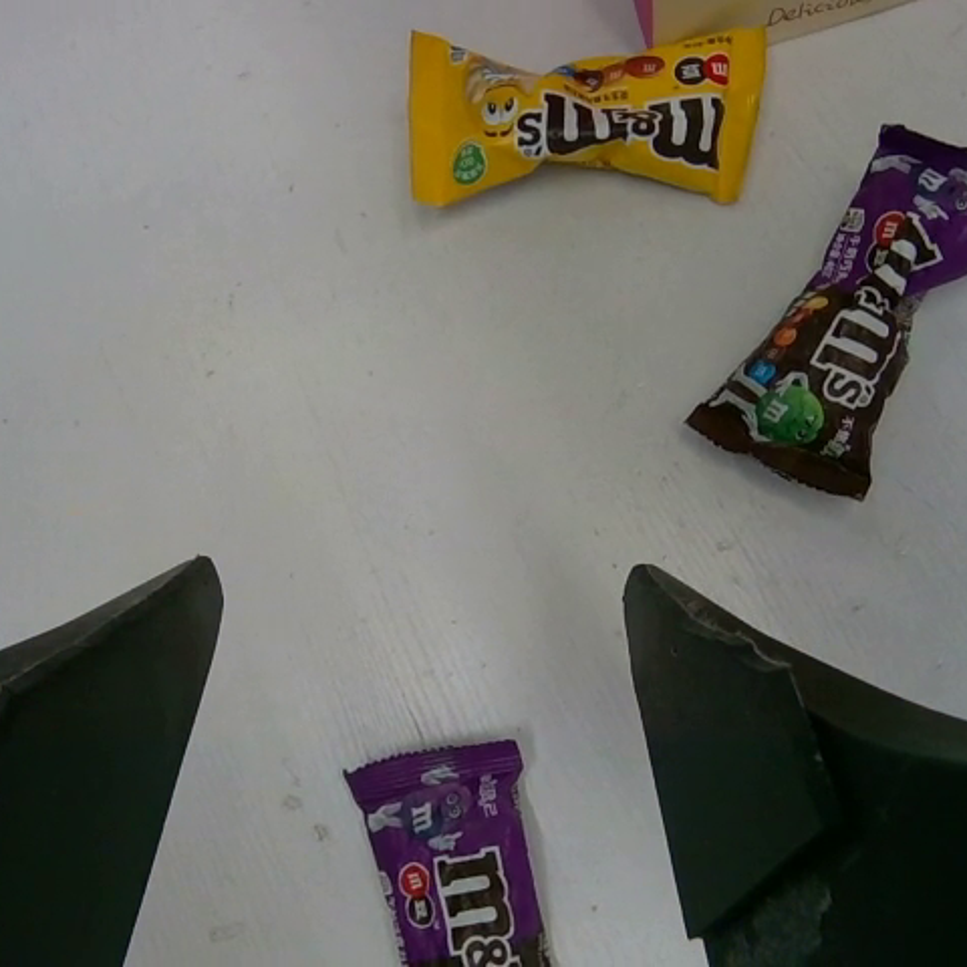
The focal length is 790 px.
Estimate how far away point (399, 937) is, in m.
0.262
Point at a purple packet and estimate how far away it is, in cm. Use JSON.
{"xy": [442, 806], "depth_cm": 26.6}
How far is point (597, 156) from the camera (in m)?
0.298
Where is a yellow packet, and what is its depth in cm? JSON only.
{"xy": [665, 111], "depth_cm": 29.1}
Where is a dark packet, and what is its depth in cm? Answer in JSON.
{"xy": [933, 216], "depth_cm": 24.5}
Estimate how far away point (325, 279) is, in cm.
33.3
